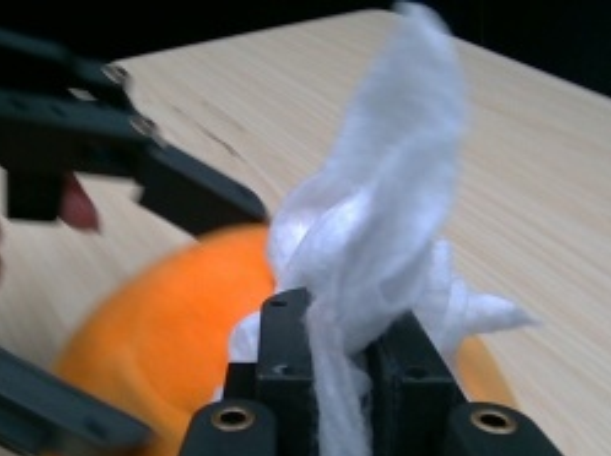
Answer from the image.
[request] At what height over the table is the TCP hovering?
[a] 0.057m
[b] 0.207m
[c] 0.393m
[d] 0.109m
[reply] [d] 0.109m
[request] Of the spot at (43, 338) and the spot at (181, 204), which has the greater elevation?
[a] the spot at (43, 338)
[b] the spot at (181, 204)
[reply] [b] the spot at (181, 204)
